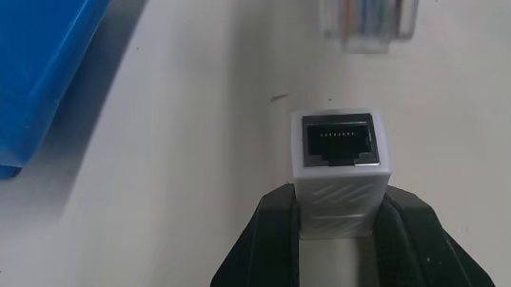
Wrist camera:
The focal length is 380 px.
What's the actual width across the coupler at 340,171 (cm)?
It measures about 2.0 centimetres.
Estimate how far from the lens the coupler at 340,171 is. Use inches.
Roughly 3.1 inches.
